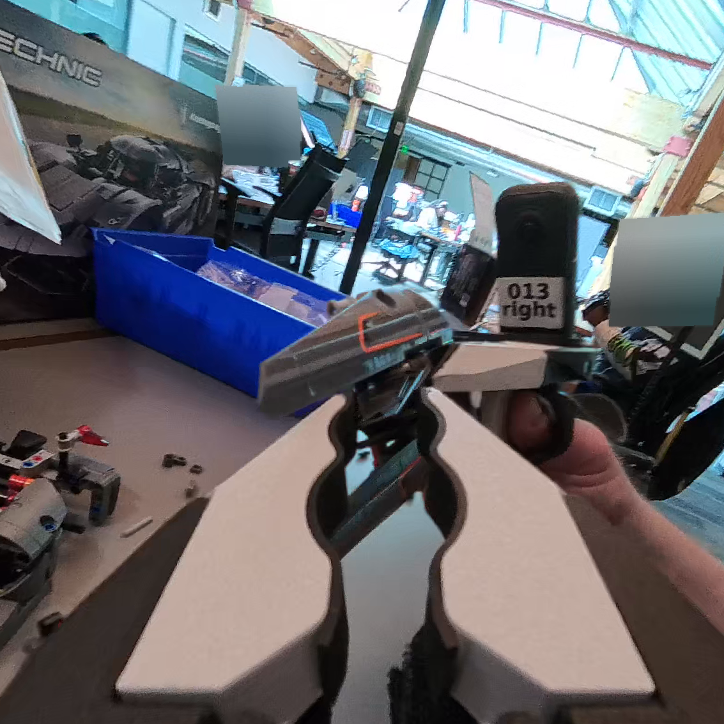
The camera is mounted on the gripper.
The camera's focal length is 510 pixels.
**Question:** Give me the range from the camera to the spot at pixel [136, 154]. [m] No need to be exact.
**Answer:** 0.62

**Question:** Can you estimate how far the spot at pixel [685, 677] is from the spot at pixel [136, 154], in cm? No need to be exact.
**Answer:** 68

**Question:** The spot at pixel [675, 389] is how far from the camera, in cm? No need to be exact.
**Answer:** 183

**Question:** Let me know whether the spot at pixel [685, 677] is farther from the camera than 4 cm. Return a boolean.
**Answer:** True

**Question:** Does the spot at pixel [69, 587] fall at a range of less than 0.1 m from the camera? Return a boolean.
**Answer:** False

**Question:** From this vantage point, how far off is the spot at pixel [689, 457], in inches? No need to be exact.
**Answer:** 75

